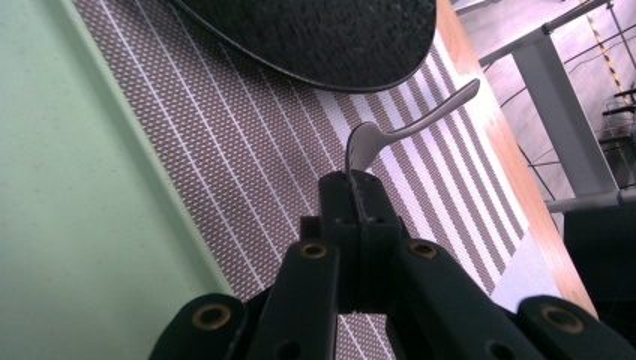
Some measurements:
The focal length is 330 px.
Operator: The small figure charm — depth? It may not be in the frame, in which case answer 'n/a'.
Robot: n/a
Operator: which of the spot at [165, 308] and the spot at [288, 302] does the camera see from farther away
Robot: The spot at [165, 308]
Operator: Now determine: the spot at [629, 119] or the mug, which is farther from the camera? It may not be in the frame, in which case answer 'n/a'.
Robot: n/a
